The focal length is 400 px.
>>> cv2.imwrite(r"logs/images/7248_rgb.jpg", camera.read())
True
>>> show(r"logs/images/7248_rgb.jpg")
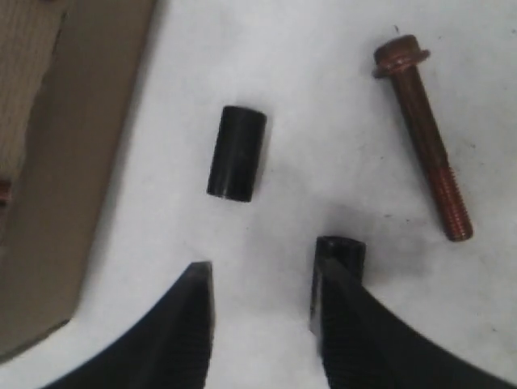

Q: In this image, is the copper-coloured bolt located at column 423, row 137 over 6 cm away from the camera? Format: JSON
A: {"result": true}
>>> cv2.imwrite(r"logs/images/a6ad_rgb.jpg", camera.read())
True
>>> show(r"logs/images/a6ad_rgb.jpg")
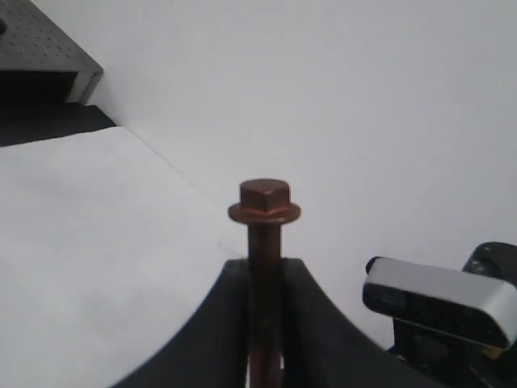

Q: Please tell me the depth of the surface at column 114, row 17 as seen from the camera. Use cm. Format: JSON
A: {"result_cm": 71.4}
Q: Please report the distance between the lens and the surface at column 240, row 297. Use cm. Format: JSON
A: {"result_cm": 9.3}
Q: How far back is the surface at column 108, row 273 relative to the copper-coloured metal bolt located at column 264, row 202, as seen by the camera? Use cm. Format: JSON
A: {"result_cm": 38.8}
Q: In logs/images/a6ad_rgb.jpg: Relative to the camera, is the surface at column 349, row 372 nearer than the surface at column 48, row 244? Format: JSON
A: {"result": true}
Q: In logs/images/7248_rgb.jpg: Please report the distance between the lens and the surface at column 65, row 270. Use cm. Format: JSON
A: {"result_cm": 14.6}
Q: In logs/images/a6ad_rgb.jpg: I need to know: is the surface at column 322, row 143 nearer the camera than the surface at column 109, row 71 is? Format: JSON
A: {"result": true}
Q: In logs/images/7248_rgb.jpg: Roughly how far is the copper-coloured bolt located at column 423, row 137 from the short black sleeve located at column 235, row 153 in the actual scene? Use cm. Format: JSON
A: {"result_cm": 6.6}
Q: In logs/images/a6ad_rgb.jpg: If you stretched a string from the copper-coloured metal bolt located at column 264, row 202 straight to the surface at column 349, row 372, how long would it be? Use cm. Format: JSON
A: {"result_cm": 4.7}
